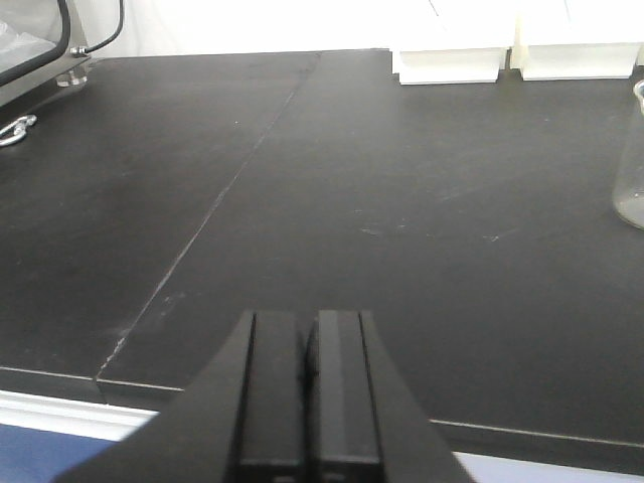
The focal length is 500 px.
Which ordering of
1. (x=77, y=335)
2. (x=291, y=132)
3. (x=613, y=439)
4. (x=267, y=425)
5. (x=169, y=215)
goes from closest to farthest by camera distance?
(x=267, y=425), (x=613, y=439), (x=77, y=335), (x=169, y=215), (x=291, y=132)

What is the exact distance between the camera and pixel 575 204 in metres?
0.405

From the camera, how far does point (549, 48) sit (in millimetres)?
625

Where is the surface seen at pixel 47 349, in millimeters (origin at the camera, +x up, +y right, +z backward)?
(-86, -174, -331)

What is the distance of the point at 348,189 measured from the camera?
468 mm

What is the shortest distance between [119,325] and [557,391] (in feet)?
0.896

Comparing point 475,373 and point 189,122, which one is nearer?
point 475,373

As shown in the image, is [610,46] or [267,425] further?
[610,46]

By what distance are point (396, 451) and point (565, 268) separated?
12.45 inches

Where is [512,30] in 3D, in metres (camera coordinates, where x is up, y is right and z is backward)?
(0.240, 0.257, -0.636)

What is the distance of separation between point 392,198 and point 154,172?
26.8cm

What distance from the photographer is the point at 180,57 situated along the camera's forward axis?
1.004m

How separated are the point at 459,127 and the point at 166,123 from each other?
38.4cm

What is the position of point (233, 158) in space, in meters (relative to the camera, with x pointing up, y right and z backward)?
(0.069, -0.086, -0.558)

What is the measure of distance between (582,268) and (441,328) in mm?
114

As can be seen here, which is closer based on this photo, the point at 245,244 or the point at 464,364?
the point at 464,364

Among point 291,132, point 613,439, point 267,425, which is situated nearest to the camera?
point 267,425

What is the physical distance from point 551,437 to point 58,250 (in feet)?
1.292

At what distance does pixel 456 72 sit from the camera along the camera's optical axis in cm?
67.3

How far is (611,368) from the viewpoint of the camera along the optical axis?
0.885ft

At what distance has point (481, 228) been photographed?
1.282ft

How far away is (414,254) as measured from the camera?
1.220 feet

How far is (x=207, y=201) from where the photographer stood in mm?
480
